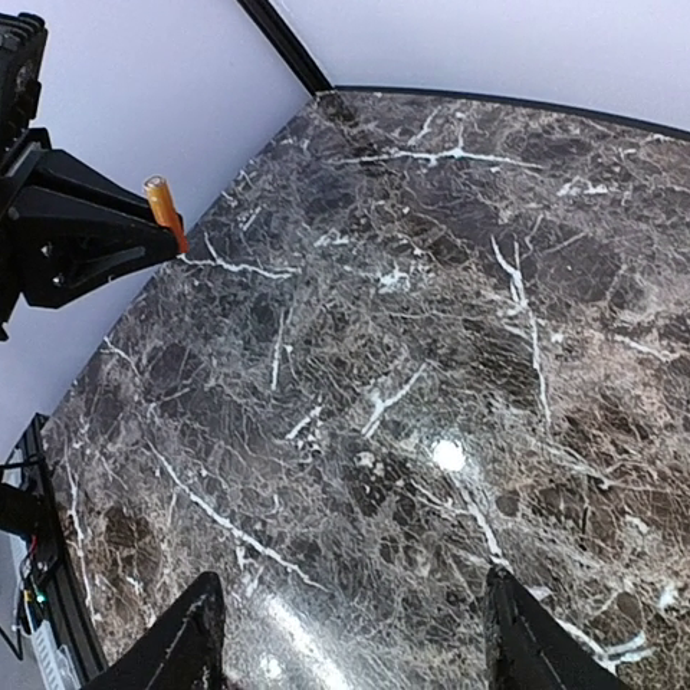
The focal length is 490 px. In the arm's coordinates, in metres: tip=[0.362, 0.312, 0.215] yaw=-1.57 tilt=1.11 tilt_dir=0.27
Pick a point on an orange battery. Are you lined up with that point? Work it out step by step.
Orange battery: at (155, 186)
Where the gripper would land if lowered straight down: (523, 614)
Error right in the image ≈ -0.084 m
Error up in the image ≈ 0.160 m
Image right, in the arm's axes = (cos(yaw), sin(yaw)) = (cos(-1.57), sin(-1.57)) = (0.001, -1.000)
Image up, in the arm's axes = (-sin(yaw), cos(yaw)) = (1.000, 0.001)
Move = error right · image right + error up · image up = -0.084 · (0.001, -1.000) + 0.160 · (1.000, 0.001) = (0.160, 0.084) m
Target = tip + move = (0.362, 0.312) + (0.160, 0.084) = (0.522, 0.396) m
Length of the move = √(0.160² + 0.084²) = 0.181 m
Lined up (within 0.02 m)? 0.181 ≥ 0.02, so no
